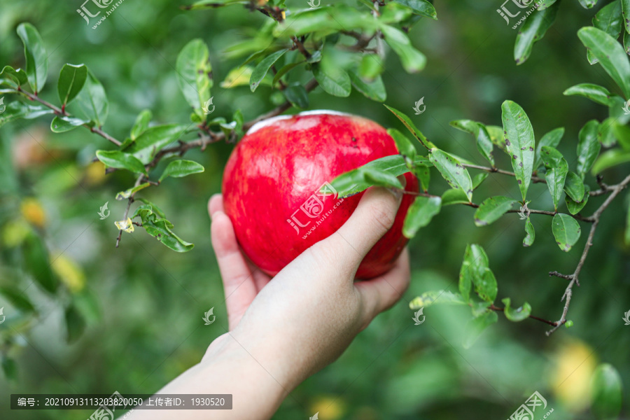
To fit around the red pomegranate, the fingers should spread 87 millimeters.
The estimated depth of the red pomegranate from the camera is 290 millimeters.
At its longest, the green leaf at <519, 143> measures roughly 43 millimeters.
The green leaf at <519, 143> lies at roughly 258 millimeters from the camera.
